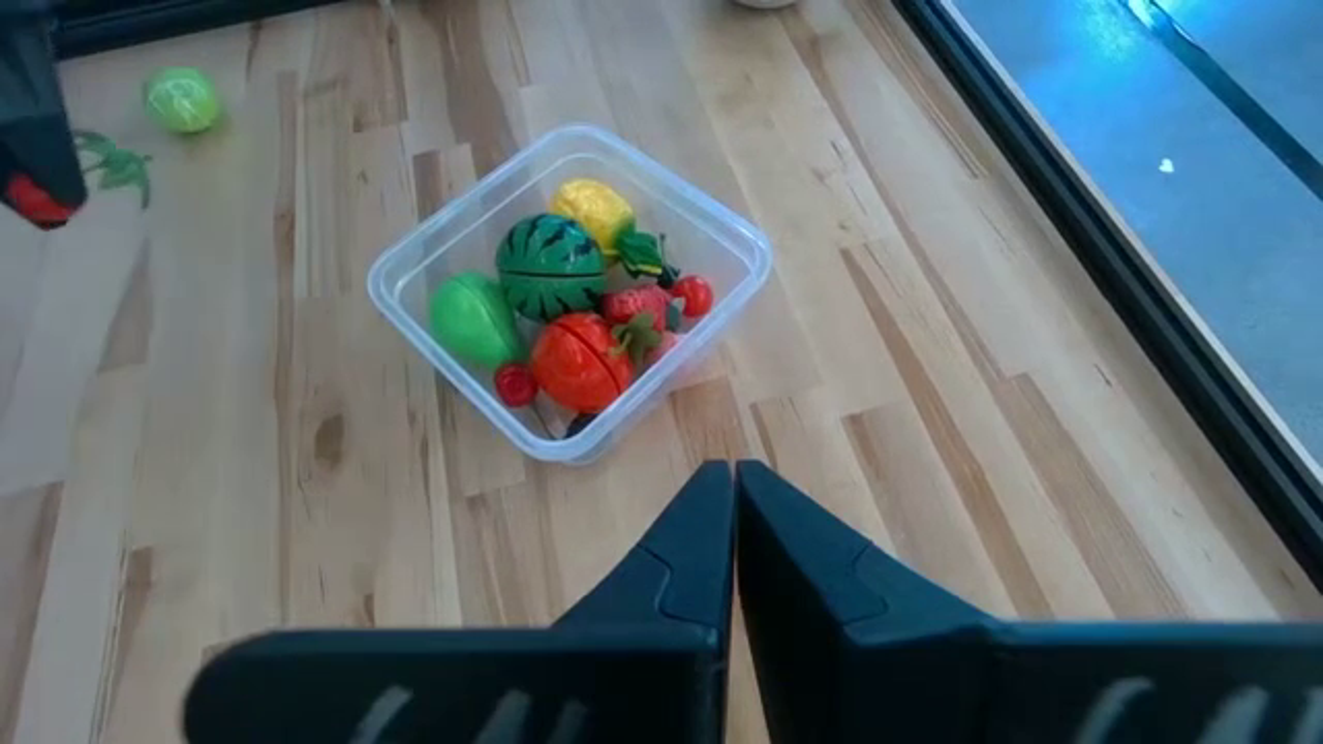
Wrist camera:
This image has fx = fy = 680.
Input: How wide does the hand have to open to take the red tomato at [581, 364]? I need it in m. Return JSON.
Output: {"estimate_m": 0.052}
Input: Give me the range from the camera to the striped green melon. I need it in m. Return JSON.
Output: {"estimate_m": 0.365}
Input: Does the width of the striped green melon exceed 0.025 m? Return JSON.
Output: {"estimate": true}
